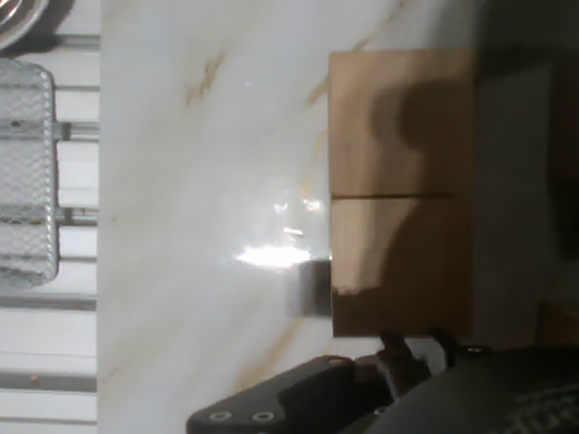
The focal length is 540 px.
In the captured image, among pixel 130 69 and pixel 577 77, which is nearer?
pixel 577 77

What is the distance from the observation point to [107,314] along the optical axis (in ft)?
0.947

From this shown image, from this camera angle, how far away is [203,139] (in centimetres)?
27.8

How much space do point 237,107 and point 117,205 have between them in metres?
0.079

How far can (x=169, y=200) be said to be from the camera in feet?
0.924

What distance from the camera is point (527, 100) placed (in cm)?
26.1

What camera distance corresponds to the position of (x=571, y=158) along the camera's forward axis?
241mm

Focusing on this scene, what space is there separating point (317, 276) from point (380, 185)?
0.254 feet

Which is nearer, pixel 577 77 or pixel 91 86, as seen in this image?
pixel 577 77

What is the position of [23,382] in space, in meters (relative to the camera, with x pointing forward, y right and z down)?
(0.296, -0.139, 0.087)

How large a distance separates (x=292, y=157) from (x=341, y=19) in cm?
7.1

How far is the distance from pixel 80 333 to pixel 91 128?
0.106 metres

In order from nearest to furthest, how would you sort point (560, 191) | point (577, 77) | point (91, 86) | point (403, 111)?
point (403, 111) < point (577, 77) < point (560, 191) < point (91, 86)

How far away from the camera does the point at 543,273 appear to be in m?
0.264

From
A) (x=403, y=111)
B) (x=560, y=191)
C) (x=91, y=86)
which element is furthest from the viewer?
(x=91, y=86)

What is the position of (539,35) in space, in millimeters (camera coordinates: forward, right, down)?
(259, 121, -88)

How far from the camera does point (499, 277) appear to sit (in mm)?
267

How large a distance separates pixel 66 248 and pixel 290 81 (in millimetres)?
143

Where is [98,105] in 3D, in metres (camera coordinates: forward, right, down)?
(0.283, -0.096, -0.056)

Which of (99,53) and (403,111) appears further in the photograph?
(99,53)

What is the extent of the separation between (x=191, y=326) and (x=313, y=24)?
0.164 metres

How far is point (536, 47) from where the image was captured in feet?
0.851

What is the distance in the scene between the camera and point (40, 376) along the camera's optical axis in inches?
11.61
